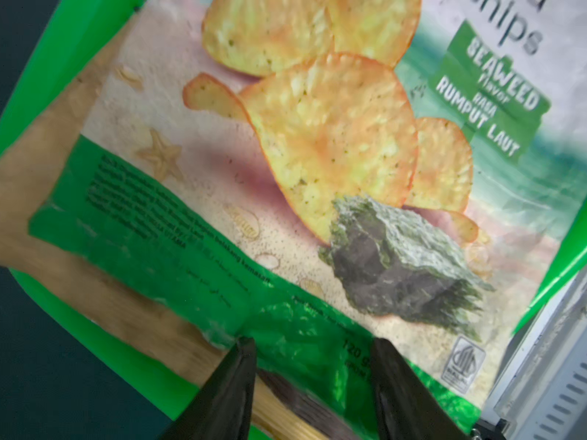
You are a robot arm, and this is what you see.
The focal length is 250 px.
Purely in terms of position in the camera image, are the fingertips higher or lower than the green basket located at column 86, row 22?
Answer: lower
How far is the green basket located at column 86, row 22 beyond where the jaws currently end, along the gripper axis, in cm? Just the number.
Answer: 8.3
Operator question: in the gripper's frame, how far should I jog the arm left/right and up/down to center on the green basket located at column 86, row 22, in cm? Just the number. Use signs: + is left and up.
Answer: [+11.0, +11.2]
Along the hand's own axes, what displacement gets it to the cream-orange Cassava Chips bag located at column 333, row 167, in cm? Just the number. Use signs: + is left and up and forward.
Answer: [-0.7, +6.1, +2.7]
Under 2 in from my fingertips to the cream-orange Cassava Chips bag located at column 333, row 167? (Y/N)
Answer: N
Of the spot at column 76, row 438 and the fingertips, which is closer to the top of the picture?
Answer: the fingertips
